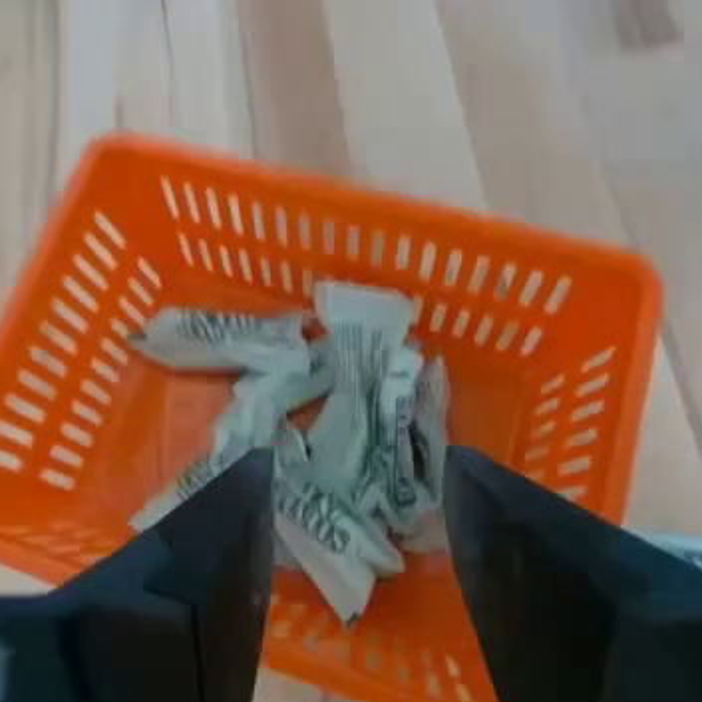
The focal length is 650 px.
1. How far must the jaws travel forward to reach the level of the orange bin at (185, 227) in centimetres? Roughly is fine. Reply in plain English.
10 centimetres forward.
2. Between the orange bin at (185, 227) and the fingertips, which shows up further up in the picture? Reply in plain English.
The orange bin at (185, 227) is further up in the picture.
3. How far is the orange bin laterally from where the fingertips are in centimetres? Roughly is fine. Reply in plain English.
Estimate: 5 centimetres left.
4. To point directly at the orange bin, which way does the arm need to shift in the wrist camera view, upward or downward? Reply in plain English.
Up, in the image.
